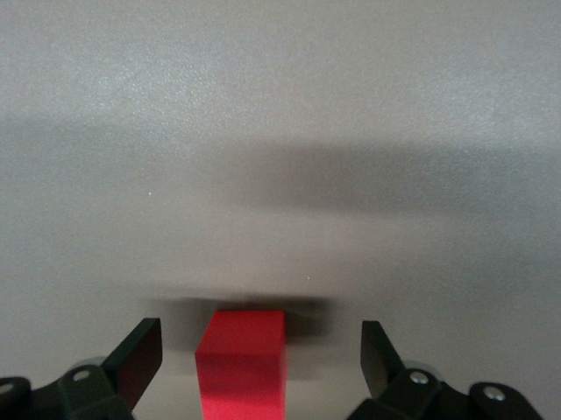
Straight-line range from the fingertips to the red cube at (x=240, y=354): 1.3 inches.
